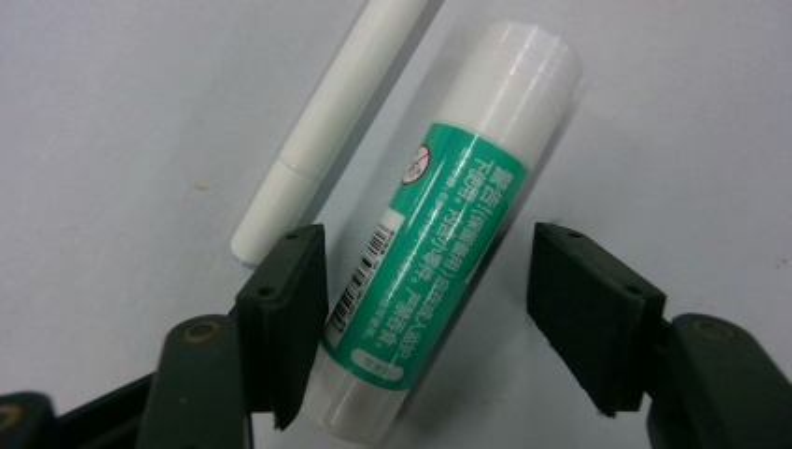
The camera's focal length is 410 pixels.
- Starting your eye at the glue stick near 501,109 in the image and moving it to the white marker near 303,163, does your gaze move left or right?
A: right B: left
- B: left
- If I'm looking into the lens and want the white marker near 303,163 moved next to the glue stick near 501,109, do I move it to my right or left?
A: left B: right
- A: left
